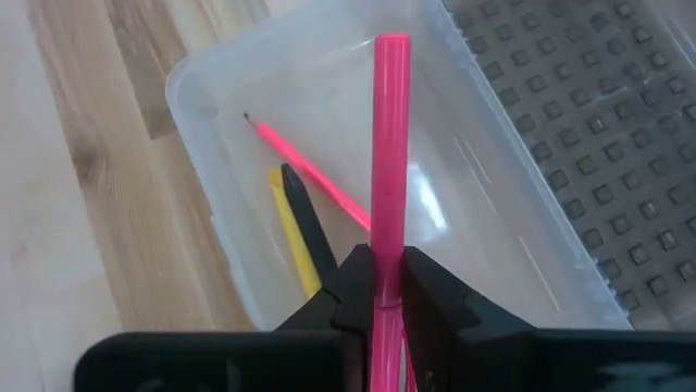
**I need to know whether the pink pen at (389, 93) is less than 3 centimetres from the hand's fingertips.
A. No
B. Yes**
A.

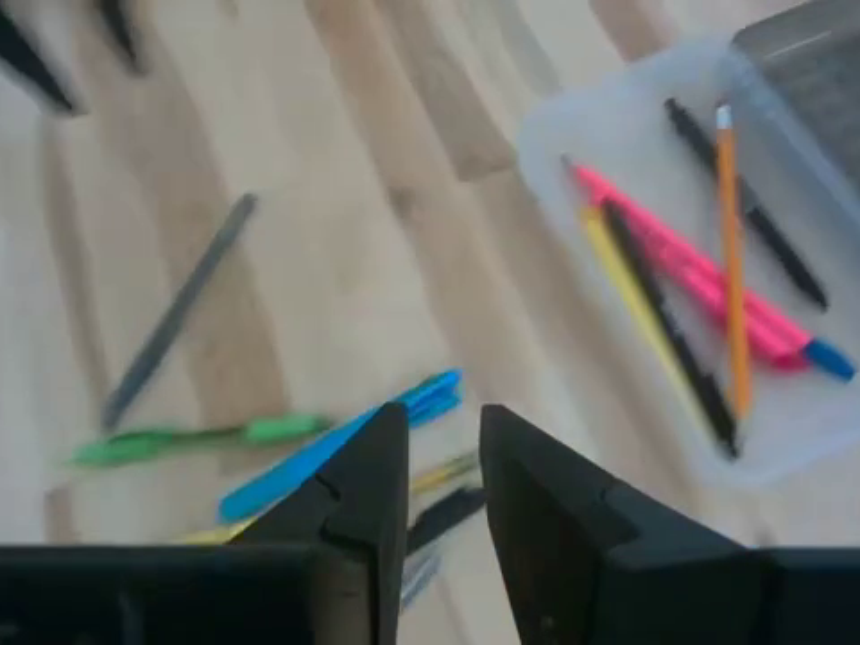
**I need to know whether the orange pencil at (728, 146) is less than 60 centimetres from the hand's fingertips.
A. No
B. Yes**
B.

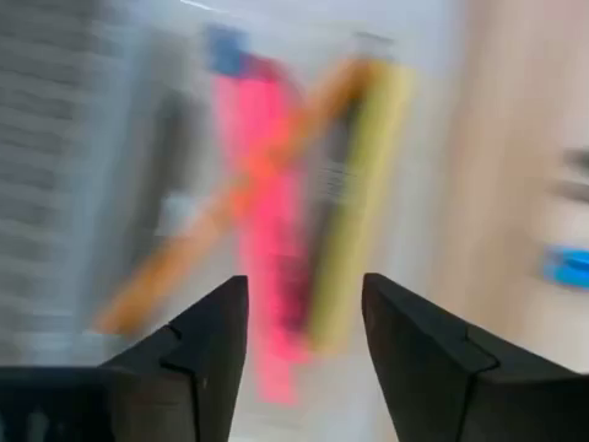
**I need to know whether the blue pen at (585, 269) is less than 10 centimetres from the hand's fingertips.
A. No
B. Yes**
A.

